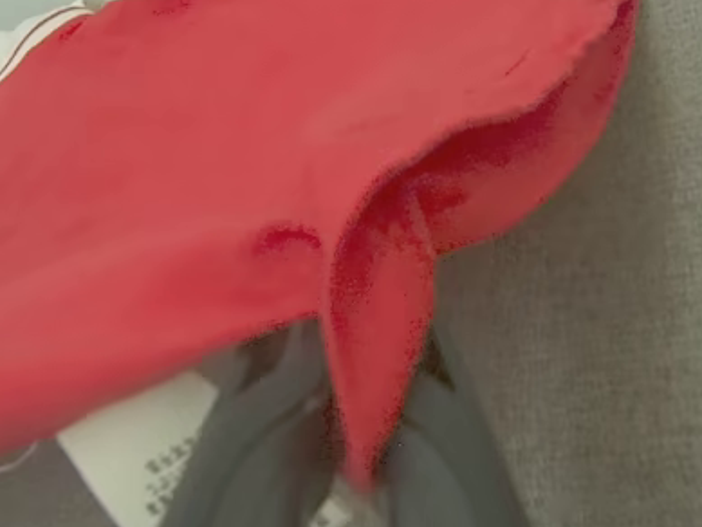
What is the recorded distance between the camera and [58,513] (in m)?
0.222

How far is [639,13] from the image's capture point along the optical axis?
0.229 metres

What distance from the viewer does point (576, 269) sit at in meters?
0.186

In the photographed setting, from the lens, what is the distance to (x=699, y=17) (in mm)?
216

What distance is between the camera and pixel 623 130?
0.670ft

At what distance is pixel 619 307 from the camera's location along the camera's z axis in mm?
175

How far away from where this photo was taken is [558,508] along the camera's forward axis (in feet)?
0.520
